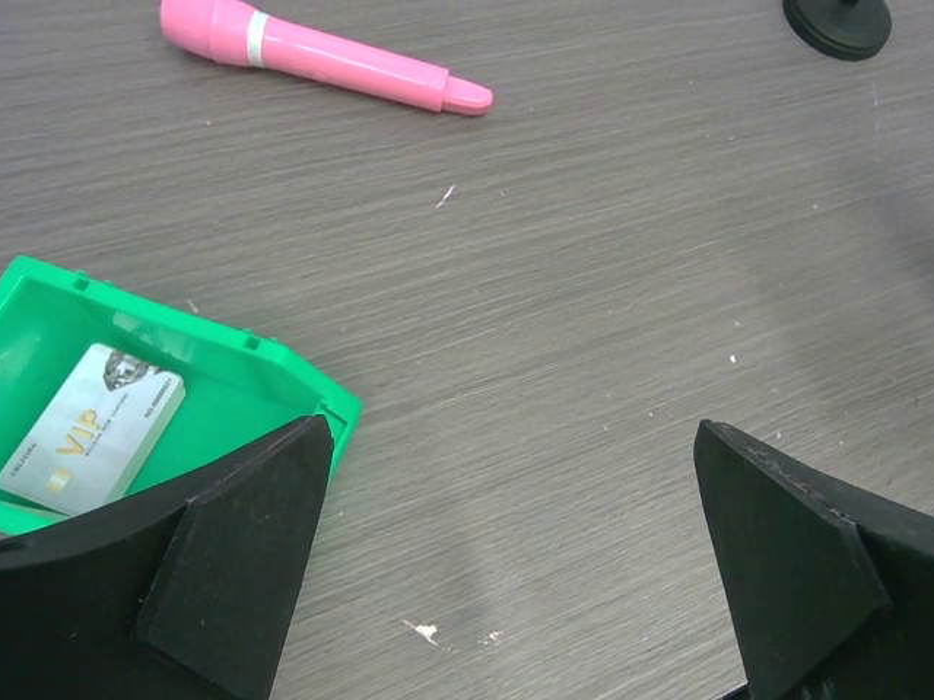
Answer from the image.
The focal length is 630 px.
If you stood opposite the camera facing the lens, which side is the pale whitish printed credit card near column 82, row 452 on, right or left? Answer: right
If the photo were rotated 360 degrees, which side would the pale whitish printed credit card near column 82, row 452 end up on, left or right? Answer: left
